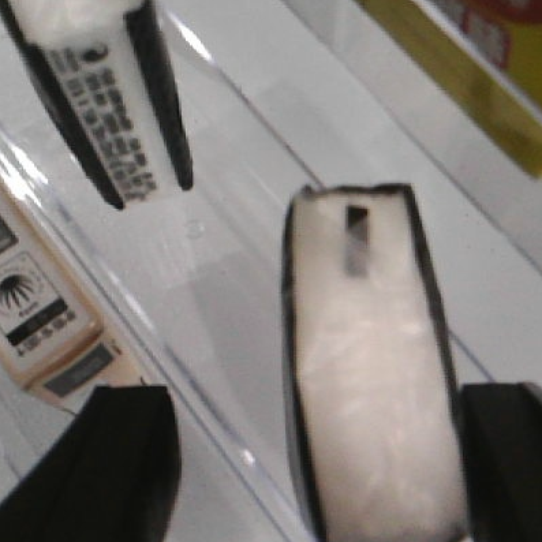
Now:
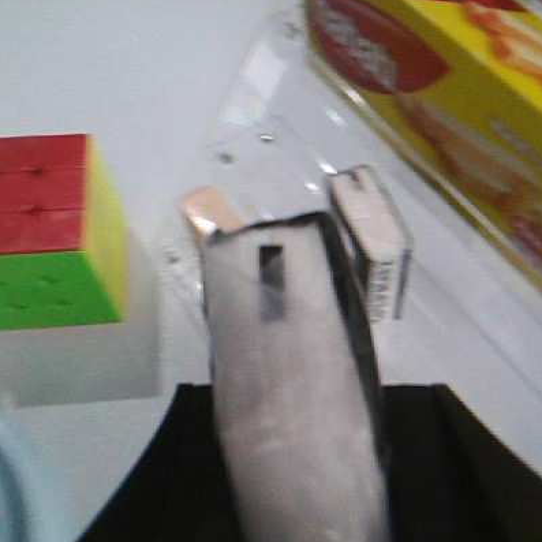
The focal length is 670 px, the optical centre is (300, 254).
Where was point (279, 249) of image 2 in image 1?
moved
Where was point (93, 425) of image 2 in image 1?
out of view
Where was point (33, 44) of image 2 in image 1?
out of view
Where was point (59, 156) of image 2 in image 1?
out of view
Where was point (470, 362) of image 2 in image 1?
hidden
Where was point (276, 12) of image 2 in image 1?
out of view
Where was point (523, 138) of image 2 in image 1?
out of view
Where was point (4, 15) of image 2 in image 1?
out of view
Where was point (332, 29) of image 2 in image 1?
out of view
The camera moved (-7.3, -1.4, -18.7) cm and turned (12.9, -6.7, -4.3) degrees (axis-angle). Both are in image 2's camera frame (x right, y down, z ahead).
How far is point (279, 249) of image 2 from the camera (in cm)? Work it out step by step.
Same point in image 1: it moved, so can't triangulate
Depth by eye ≈ 10.3 cm
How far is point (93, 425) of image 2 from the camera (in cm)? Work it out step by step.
Same point in image 1: out of view, so can't triangulate
Depth by eye ≈ 42.1 cm
